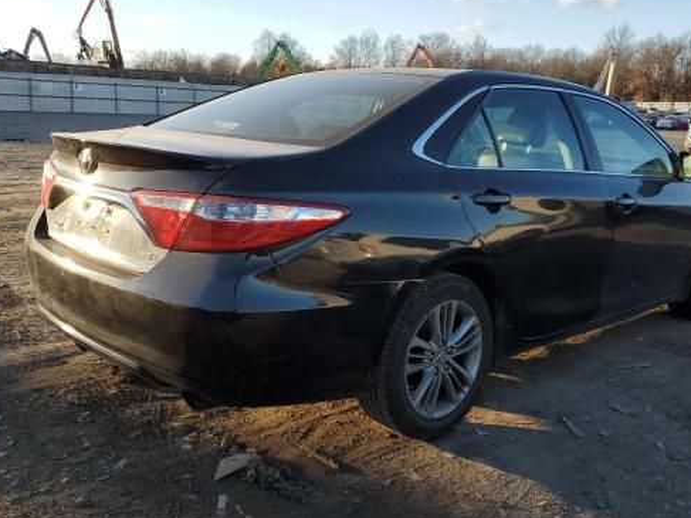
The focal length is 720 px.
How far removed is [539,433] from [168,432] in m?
1.72

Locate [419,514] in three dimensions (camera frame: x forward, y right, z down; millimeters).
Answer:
(2729, 279, 963)

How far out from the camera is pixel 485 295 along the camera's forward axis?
11.2 ft

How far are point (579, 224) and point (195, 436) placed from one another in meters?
2.20

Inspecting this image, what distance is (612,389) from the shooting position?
13.1 feet

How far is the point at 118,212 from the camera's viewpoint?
2.83 m

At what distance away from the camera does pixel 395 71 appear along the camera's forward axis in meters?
3.82

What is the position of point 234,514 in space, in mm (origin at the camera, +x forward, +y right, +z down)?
(2674, -404, 935)

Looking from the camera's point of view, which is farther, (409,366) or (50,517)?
(409,366)

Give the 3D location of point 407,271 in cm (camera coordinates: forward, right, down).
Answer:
(292, 25, 5)

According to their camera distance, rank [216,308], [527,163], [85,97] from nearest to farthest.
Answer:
[216,308], [527,163], [85,97]

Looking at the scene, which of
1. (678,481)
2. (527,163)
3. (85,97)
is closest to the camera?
(678,481)

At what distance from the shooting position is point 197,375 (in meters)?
2.64

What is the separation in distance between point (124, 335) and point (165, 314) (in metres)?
0.28

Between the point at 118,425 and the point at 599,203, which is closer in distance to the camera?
the point at 118,425

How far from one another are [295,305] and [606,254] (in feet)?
7.13

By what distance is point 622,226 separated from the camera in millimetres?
4114

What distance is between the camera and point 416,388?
316 centimetres

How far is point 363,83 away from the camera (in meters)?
3.66

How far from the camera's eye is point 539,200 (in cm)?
355

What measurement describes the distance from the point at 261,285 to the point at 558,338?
1.97 meters

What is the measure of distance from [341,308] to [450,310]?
0.66 meters
